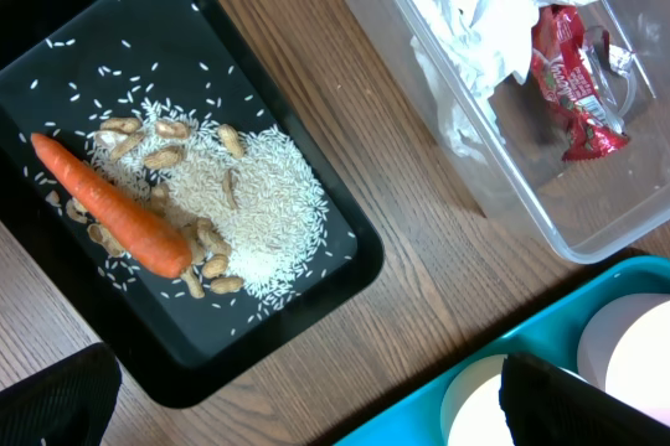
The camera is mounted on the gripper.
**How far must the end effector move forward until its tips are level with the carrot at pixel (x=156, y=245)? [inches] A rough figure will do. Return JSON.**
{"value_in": 6}

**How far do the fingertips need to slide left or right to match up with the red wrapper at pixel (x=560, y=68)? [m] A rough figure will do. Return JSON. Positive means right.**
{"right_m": 0.16}

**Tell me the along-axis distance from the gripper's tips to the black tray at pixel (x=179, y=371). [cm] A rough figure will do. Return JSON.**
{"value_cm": 15}

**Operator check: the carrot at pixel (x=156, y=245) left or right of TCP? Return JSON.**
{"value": "left"}

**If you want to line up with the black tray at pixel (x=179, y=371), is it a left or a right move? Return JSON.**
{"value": "left"}

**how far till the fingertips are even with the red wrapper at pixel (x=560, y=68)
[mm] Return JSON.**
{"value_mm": 204}

